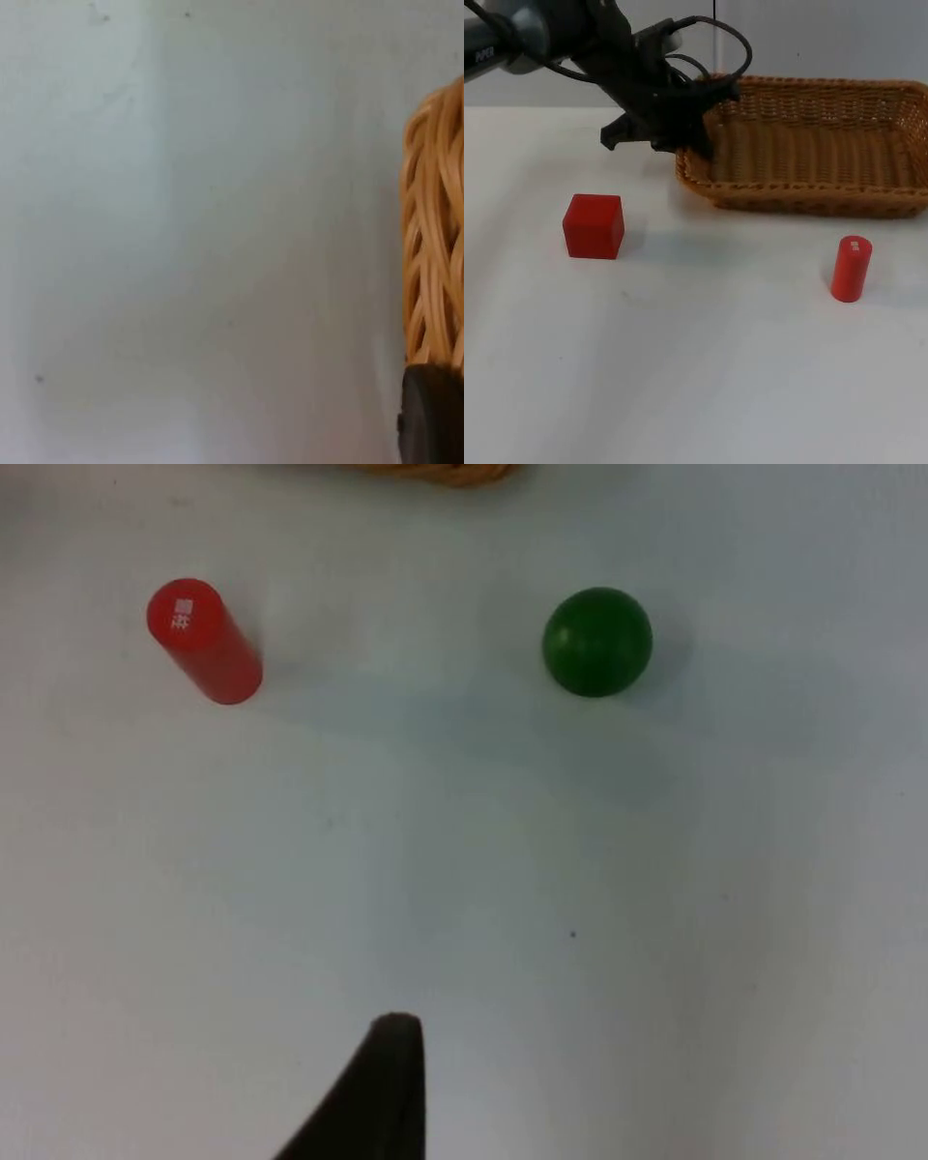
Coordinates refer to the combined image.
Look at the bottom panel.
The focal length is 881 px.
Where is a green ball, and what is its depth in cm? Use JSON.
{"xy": [597, 641], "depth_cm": 35.0}
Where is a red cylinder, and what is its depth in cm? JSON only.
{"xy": [203, 641], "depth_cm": 33.3}
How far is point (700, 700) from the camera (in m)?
0.38
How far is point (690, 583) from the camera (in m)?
0.39
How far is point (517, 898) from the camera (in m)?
0.37
